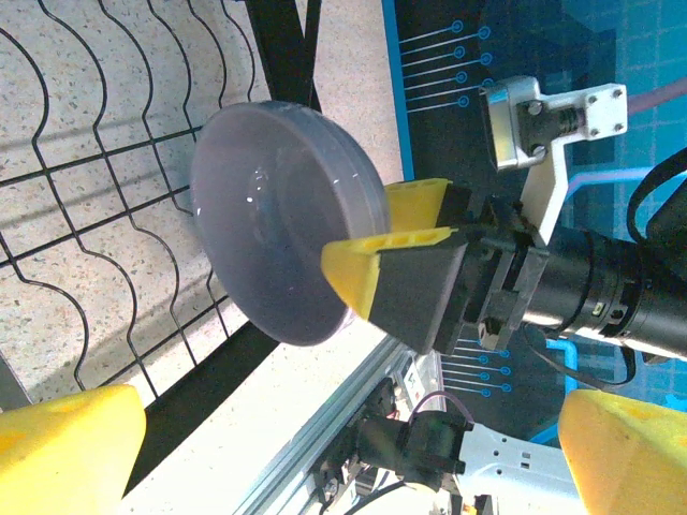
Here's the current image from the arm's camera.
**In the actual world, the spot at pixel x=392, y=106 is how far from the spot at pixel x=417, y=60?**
Around 4.1 inches, point to point.

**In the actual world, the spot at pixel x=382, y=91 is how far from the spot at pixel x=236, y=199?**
Close to 15.7 inches.

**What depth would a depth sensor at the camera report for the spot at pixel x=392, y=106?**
That's 25.5 inches.

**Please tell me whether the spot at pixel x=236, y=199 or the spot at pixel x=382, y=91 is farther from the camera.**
It would be the spot at pixel x=382, y=91.

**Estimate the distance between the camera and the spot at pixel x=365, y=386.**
The spot at pixel x=365, y=386 sits about 22.8 inches away.

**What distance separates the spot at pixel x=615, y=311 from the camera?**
8.4 inches or so.

